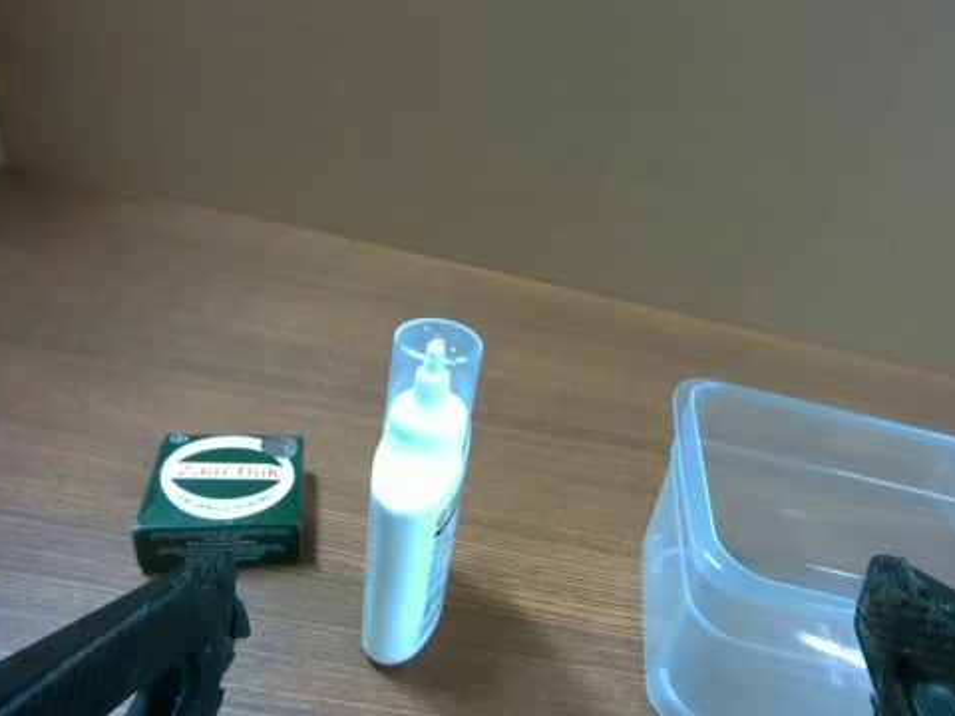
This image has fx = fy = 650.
With col = 1 - int(2 * x / width), which index would the dark green box at (221, 506) get, column 1 or column 0?
Answer:
column 1
Should a person facing the camera turn right to look at the dark green box at (221, 506)?
Answer:
yes
